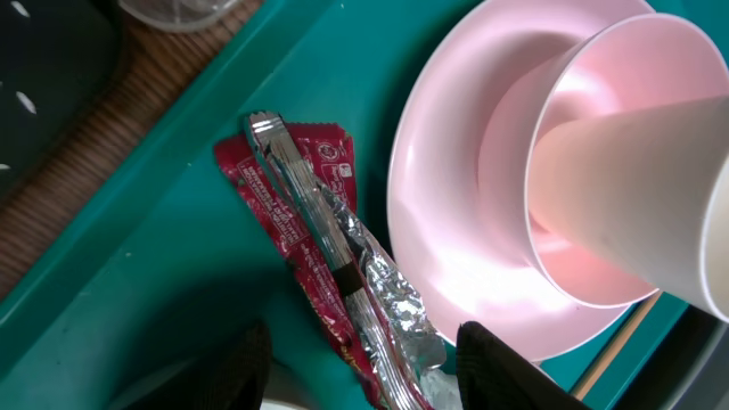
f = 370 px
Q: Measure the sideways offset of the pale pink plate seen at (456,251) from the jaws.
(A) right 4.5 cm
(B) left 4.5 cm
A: (A)
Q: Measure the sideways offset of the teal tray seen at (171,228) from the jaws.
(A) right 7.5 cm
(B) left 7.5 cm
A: (B)
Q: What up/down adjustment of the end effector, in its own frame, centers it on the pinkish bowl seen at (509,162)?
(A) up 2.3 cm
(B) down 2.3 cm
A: (A)
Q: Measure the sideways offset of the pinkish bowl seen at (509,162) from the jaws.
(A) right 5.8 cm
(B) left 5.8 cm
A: (A)
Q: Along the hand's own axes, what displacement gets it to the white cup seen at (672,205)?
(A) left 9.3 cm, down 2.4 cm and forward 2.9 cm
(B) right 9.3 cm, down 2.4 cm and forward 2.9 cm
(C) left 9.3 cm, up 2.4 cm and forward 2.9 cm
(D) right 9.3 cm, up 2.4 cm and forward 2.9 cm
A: (D)
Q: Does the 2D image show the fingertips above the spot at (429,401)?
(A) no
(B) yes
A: (B)
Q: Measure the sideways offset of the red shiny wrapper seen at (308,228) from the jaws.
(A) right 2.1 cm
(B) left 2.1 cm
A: (B)
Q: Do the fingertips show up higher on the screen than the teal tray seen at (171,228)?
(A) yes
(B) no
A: (B)
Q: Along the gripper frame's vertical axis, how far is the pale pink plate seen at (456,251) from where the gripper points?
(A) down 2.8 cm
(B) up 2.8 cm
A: (A)
